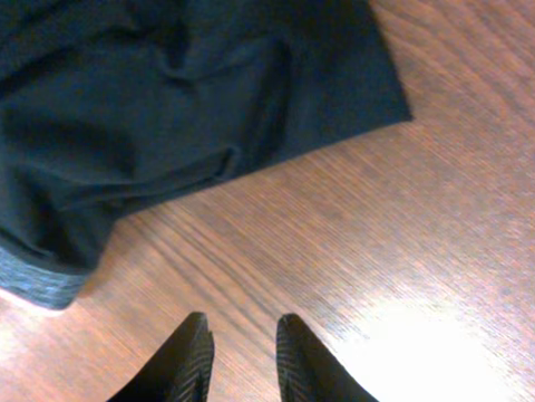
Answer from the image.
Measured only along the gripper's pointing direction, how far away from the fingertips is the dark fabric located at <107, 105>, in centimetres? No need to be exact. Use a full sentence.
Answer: To be level with the dark fabric located at <107, 105>, the gripper must still advance 12 cm.
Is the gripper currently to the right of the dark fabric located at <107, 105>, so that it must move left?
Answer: yes
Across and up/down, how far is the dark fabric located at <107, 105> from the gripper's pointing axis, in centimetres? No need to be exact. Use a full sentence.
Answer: In the gripper frame, pointing the fingers straight at the dark fabric located at <107, 105> calls for a shift of 7 cm to the left and 4 cm up.
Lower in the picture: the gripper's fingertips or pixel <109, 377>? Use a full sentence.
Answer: In the picture, pixel <109, 377> appears lower than the gripper's fingertips.
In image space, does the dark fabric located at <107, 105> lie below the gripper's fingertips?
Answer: No.
